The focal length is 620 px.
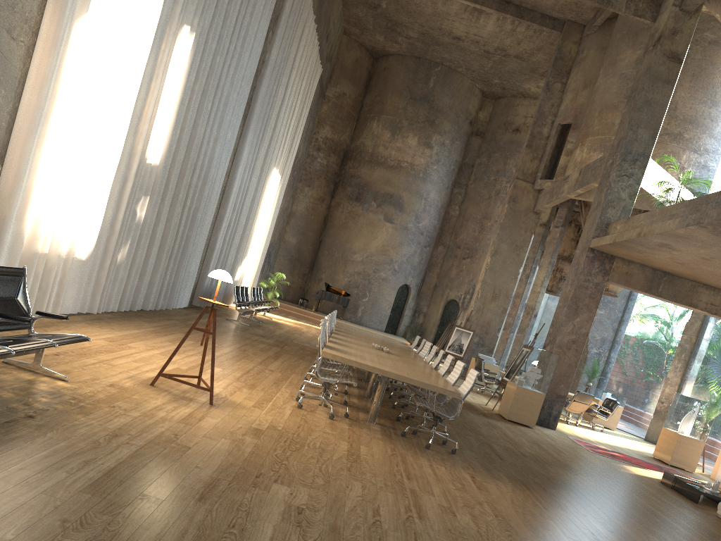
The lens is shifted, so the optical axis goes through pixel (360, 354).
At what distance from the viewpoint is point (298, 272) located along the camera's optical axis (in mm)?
27146

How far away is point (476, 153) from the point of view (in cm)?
2765

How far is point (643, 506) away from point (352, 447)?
4.18 metres

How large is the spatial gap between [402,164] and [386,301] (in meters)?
5.73

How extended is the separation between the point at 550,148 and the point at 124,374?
16777mm

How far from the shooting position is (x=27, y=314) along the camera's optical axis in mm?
5188

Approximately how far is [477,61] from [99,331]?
2108cm

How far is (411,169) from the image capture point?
84.6ft

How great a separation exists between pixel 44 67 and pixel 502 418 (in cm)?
954

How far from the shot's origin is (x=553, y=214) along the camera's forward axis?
67.8 ft

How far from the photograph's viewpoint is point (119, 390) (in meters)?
5.52

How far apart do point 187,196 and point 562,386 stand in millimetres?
8432

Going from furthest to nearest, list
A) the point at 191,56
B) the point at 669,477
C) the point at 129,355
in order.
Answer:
the point at 669,477 > the point at 191,56 > the point at 129,355

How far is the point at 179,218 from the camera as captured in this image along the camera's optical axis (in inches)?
443

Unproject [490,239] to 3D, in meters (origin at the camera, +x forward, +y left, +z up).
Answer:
(26.30, -5.52, 4.89)

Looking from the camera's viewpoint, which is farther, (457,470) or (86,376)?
(457,470)

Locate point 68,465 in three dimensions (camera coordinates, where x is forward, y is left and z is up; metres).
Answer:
(3.58, 1.69, -0.65)

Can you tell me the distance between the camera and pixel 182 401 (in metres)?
5.82

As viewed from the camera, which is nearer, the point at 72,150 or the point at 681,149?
the point at 72,150

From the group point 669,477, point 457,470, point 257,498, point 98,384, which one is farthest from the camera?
point 669,477

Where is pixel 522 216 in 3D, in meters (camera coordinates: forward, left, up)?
(19.61, -5.12, 4.36)

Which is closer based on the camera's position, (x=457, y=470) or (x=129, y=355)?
(x=457, y=470)

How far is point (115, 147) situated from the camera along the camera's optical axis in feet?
26.1
